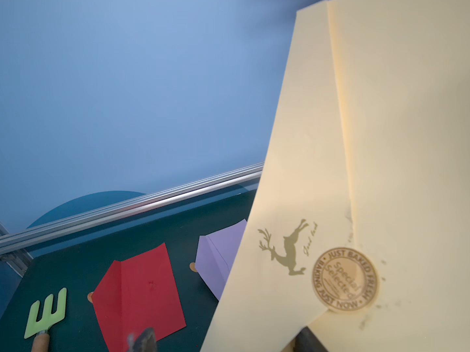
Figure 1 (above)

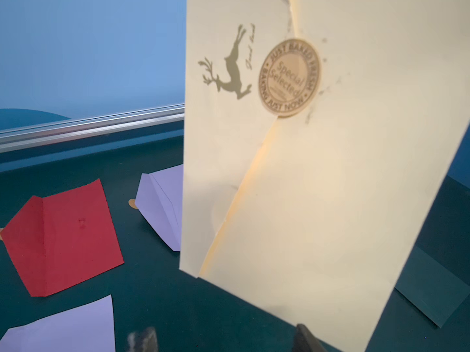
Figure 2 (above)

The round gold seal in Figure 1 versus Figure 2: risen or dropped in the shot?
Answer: dropped
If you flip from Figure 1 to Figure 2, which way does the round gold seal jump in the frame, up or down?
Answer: up
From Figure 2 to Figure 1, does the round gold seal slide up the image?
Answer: no
